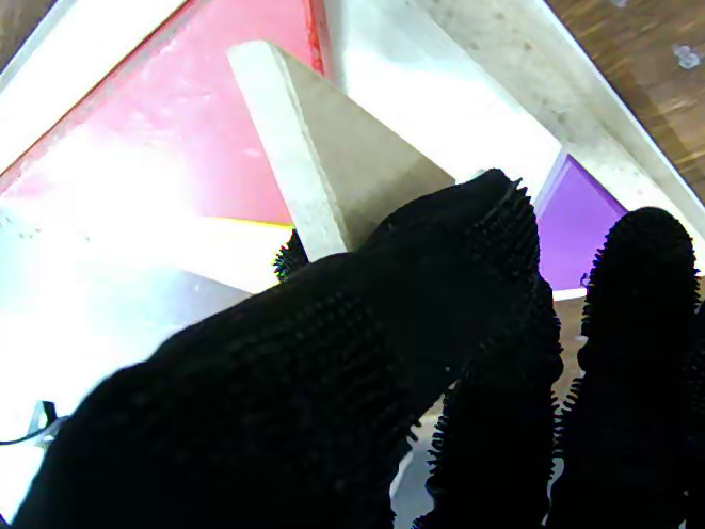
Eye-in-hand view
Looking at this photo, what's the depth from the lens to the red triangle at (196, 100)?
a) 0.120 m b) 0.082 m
a
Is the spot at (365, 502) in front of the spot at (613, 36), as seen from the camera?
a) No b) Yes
b
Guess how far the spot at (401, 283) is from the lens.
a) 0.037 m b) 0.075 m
b
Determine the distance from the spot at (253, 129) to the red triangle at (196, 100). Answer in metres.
0.012 m
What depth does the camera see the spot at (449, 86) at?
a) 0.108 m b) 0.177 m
a
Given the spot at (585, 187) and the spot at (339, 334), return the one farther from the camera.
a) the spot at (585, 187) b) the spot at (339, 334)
a
